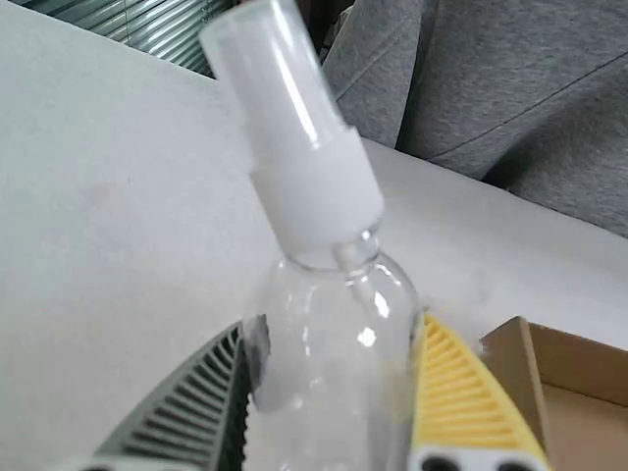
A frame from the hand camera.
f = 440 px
Input: If I'm looking through this camera, how far away is the spot at pixel column 54, row 108, in metres?
Output: 0.317 m
Input: If I'm looking through this camera, how far away is the spot at pixel column 191, row 232, in metres?
Output: 0.273 m
Input: If I'm looking through this camera, how far away is the spot at pixel column 461, row 112, in metres?
Output: 0.383 m
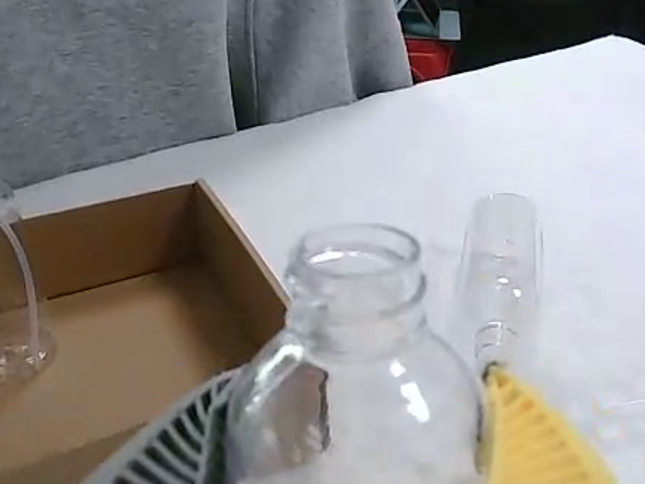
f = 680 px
Input: If I'm looking through this camera, how far away is the spot at pixel column 290, row 113, in metres?
Output: 0.641 m
Input: If I'm looking through this camera, how far away is the uncapped bottle at column 500, row 264, in metres?
Output: 0.434 m
Input: If I'm looking through this camera, how far away is the box at column 102, row 336, in metres?
Output: 0.413 m
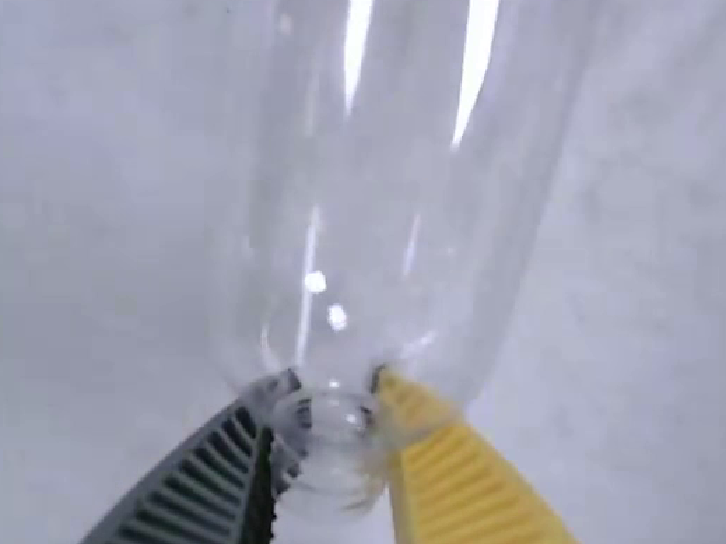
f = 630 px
Input: If I'm looking through this camera, how far away is the held bottle at column 389, row 167, in metres?
Output: 0.145 m
Input: If I'm looking through this camera, how far away is the spot at pixel column 182, row 21, in metres?
Output: 0.135 m
Input: If I'm looking through this camera, how far away is the spot at pixel column 466, row 196, in metres?
Output: 0.147 m
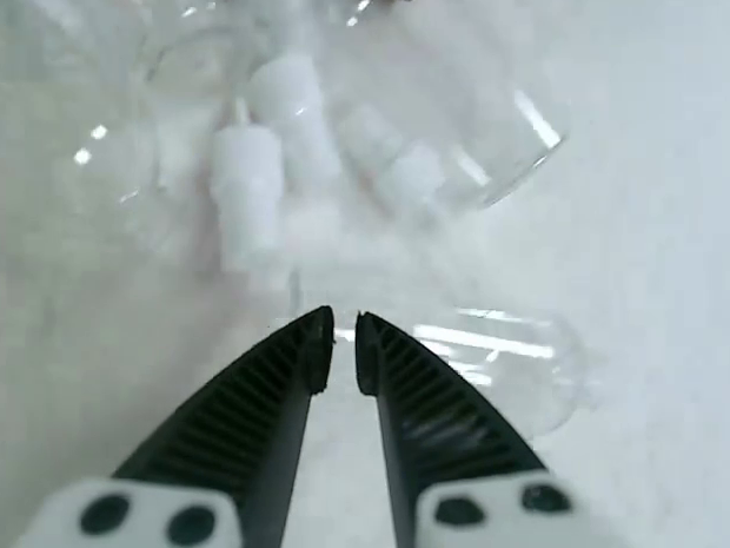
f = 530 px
Input: If I'm looking through this camera, how far away is the white spray tops at column 247, row 195, in metres?
Output: 0.172 m
Input: If I'm looking through this camera, how far away is the loose bottles at column 505, row 365, in metres?
Output: 0.206 m
Input: If I'm looking through this camera, how far away is the spot at pixel column 132, row 93, in metres?
Output: 0.187 m
